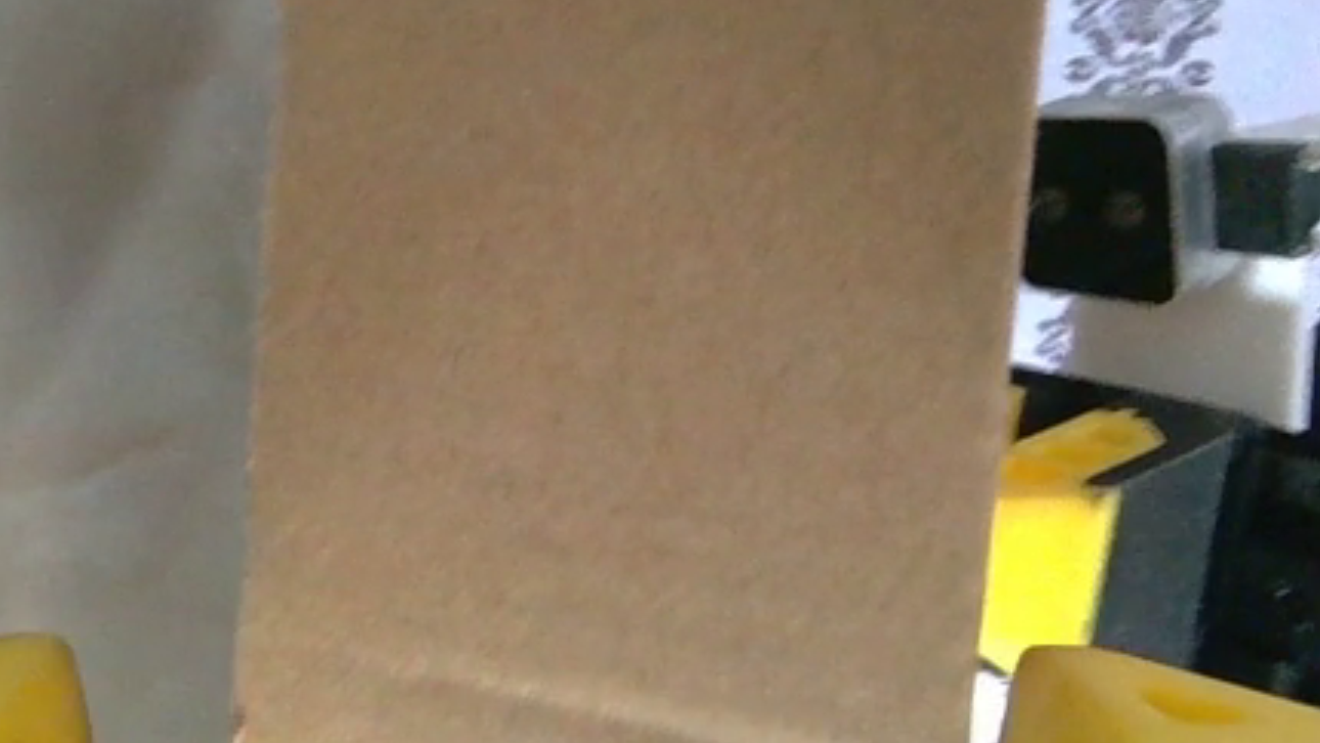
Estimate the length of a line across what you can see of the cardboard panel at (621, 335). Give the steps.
True size ≈ 4.7 cm
Edge pixels: (263, 311), (1004, 362)
Size in pixels = √((1004 − 263)² + (362 − 311)²) = 743 px
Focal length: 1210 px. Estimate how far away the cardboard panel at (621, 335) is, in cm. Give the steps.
Depth = focal length × true size / size in pixels = 1210 × 4.7 / 743 = 7.7 cm
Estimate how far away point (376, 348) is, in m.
0.08
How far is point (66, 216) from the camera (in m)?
0.10
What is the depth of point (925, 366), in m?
0.07
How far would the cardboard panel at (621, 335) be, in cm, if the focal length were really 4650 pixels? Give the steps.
Depth = focal length × true size / size in pixels = 4650 × 4.7 / 743 = 29.4 cm
